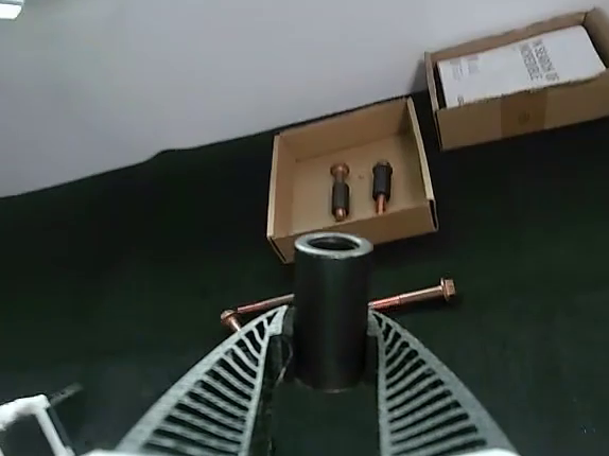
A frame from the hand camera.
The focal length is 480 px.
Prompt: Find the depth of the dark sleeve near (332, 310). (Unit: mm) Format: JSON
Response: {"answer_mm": 120}

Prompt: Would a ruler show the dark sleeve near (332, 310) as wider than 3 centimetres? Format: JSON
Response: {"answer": false}

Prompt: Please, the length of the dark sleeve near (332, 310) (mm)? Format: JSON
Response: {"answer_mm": 42}

